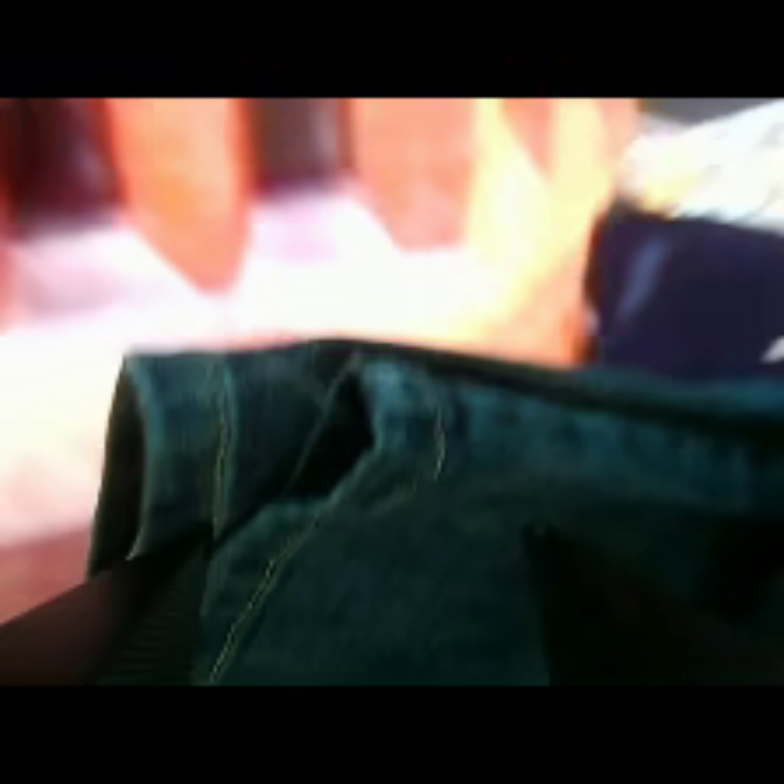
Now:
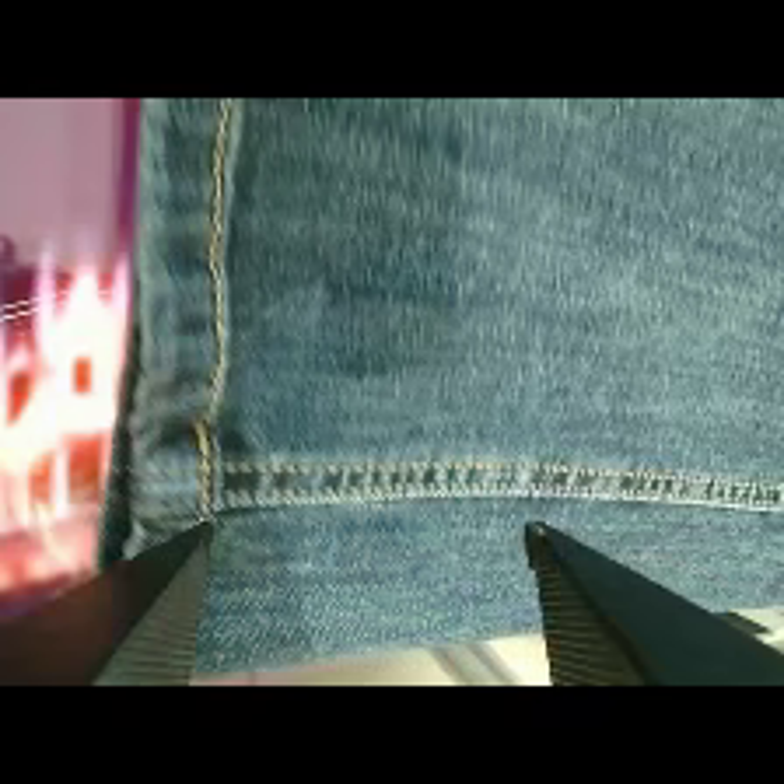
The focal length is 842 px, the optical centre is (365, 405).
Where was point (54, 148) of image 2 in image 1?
out of view
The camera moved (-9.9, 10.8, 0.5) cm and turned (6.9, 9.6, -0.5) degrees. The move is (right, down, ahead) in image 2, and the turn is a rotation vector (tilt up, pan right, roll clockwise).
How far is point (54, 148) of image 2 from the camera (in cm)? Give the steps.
Same point in image 1: out of view, so can't triangulate
Depth ≈ 15.3 cm
